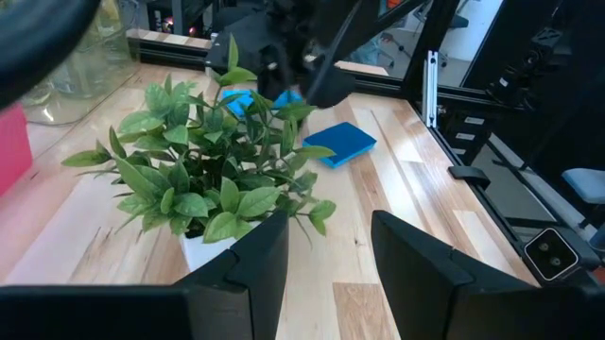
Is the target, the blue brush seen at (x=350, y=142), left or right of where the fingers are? right
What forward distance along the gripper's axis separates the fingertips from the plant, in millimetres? 100 millimeters
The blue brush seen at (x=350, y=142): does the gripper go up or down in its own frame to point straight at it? down
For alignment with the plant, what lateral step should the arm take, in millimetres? left by 73 millimeters
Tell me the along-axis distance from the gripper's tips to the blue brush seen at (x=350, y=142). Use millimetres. 347 millimeters
